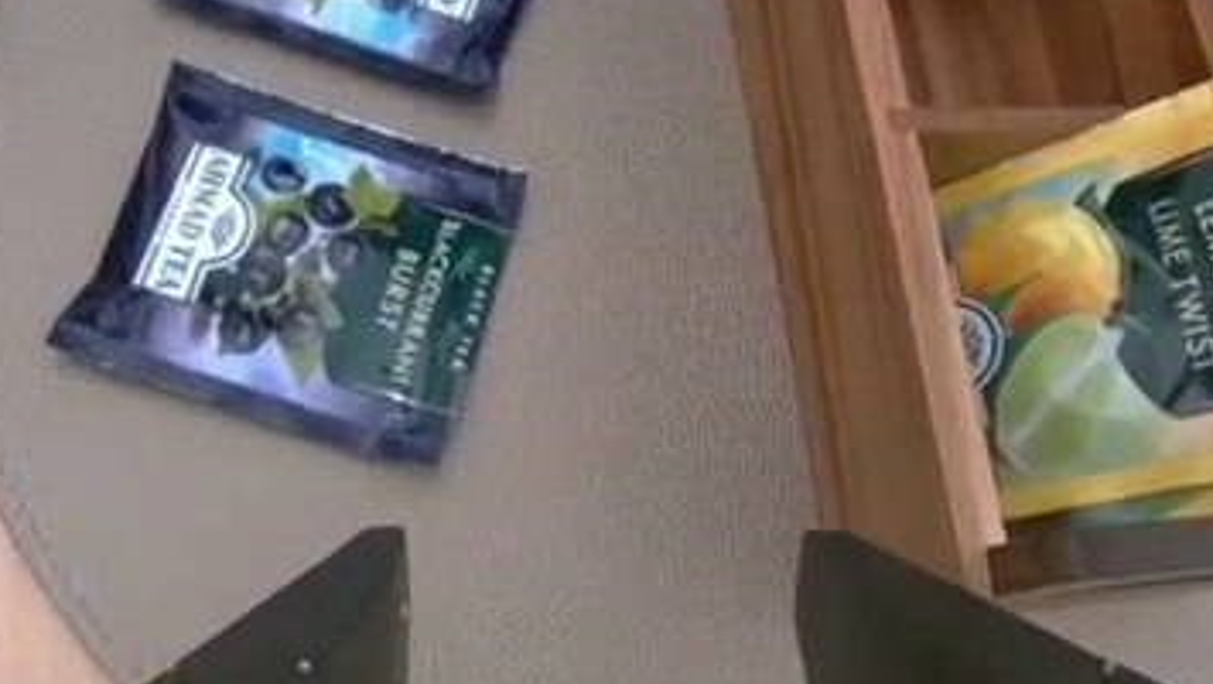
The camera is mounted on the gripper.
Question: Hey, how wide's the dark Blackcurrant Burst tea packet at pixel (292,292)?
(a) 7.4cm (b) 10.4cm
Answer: (a)

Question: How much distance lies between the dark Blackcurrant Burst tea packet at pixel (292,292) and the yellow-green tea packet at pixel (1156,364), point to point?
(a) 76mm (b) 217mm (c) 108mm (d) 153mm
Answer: (d)

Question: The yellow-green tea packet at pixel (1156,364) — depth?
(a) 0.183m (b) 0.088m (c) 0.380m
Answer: (a)

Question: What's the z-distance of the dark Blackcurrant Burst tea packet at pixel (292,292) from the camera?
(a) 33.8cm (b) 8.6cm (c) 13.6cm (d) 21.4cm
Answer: (d)

